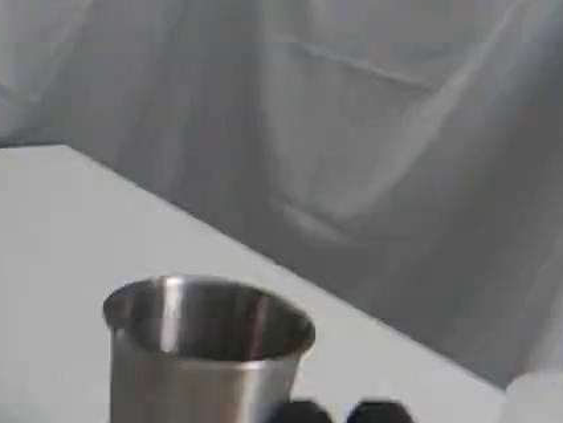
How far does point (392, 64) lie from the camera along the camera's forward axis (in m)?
1.783

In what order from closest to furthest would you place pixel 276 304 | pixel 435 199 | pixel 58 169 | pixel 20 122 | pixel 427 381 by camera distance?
1. pixel 276 304
2. pixel 427 381
3. pixel 58 169
4. pixel 435 199
5. pixel 20 122

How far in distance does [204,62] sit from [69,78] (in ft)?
1.495

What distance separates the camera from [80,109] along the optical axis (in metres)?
2.450

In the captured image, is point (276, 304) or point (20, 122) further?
point (20, 122)

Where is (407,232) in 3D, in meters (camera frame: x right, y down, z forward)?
(0.187, 0.032, 1.786)

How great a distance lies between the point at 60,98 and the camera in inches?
98.55

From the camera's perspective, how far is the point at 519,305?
5.324 ft

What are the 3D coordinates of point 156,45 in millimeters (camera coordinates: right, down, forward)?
(-228, -305, 2225)

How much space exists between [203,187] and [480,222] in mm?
656

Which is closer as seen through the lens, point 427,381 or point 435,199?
point 427,381

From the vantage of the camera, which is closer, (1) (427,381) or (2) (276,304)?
(2) (276,304)

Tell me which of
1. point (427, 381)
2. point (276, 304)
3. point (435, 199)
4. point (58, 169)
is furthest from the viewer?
point (435, 199)

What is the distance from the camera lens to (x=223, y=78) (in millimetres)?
2089

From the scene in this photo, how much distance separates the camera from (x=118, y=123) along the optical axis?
7.745 ft

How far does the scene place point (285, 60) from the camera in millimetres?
1961

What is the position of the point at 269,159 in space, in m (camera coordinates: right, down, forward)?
(-0.020, -0.087, 2.021)

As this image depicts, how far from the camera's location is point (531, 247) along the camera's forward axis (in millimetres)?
1604

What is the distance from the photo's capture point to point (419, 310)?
1.773 metres

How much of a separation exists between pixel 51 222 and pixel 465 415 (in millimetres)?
386

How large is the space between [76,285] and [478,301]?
932mm

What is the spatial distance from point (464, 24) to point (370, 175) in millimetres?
291

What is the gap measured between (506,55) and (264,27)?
19.88 inches
